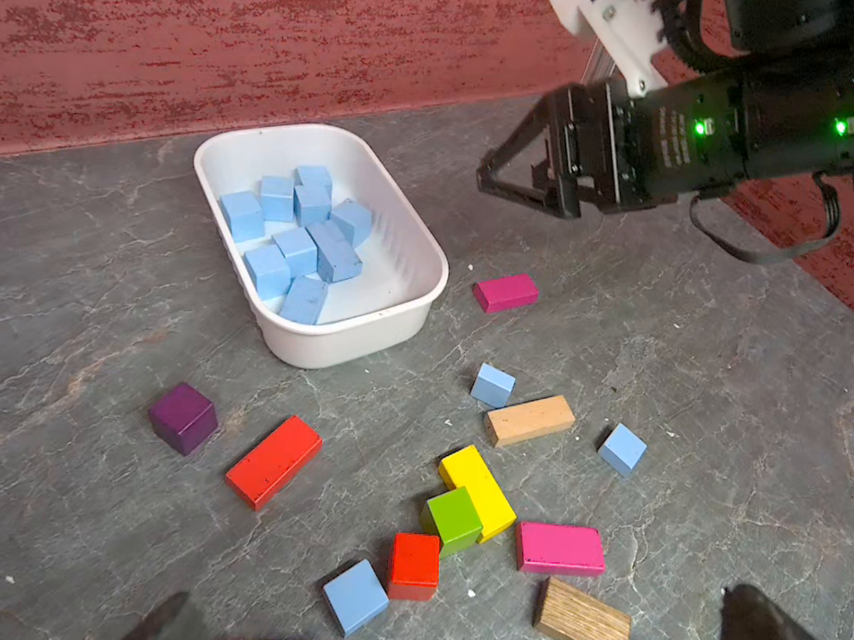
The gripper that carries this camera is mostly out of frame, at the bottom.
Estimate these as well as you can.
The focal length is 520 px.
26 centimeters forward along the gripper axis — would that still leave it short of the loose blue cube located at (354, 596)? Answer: No.
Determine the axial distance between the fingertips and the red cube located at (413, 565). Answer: Approximately 16.2 centimeters.
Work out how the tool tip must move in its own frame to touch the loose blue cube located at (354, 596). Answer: Left: 6.6 centimeters, then down: 19.8 centimeters, then forward: 15.1 centimeters.
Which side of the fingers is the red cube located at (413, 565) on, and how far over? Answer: Left: 3.0 centimeters.
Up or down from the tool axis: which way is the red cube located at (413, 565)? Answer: Down.
